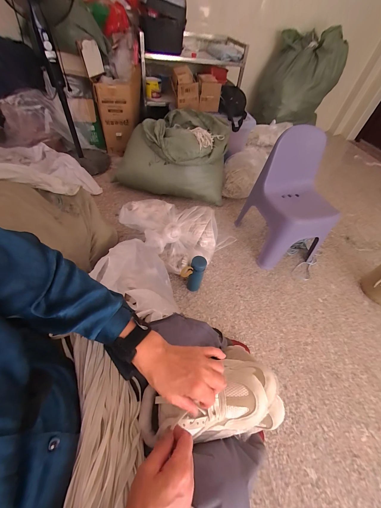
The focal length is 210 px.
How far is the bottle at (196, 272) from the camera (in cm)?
95.1
